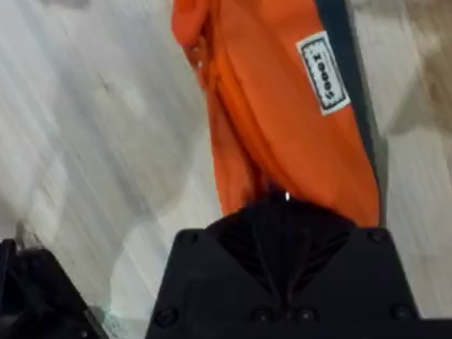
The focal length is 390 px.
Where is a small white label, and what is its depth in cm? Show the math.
Pixel: (324, 73)
Opposite edges: (310, 36), (336, 110)
Size in pixels = √((336 - 310)² + (110 - 36)²) = 78 px
Physical size ≈ 4.0 cm
Distance = focal length × physical size / size in pixels = 390 × 4.0 / 78 = 20.0 cm
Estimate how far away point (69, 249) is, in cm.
38.9
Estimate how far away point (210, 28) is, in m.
0.157
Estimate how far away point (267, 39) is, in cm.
18.7
